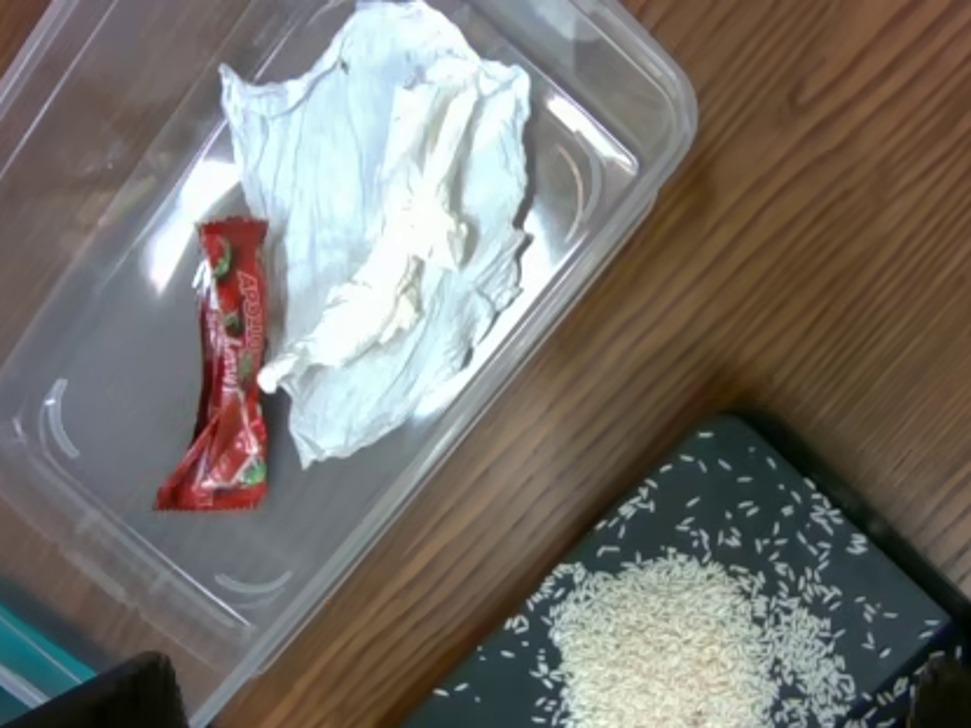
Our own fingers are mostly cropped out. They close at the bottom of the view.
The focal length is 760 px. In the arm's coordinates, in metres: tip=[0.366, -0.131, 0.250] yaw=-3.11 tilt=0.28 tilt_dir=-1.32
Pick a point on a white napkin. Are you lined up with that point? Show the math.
White napkin: at (375, 141)
Spot straight below the gripper: (581, 408)
Offset right in the image ≈ -0.089 m
Offset up in the image ≈ 0.116 m
Image right, in the arm's axes = (cos(yaw), sin(yaw)) = (cos(-3.11), sin(-3.11)) = (-1.000, -0.032)
Image up, in the arm's axes = (-sin(yaw), cos(yaw)) = (0.032, -1.000)
Move = offset right × image right + offset up × image up = -0.089 × (-1.000, -0.032) + 0.116 × (0.032, -1.000) = (0.093, -0.113) m
New position = tip + move = (0.366, -0.131) + (0.093, -0.113) = (0.459, -0.244) m
Distance to move = √(0.093² + (-0.113)²) = 0.146 m
Lined up (within 0.02 m)? 0.146 ≥ 0.02, so no
